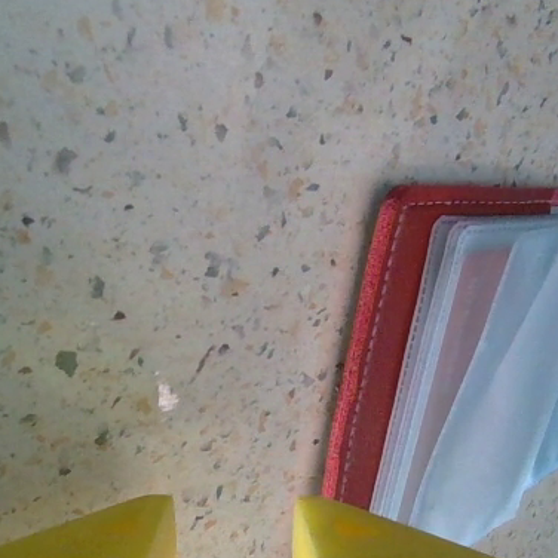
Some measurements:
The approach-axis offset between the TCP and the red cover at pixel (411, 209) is 3.9 centimetres.
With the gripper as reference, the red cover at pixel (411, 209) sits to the right.
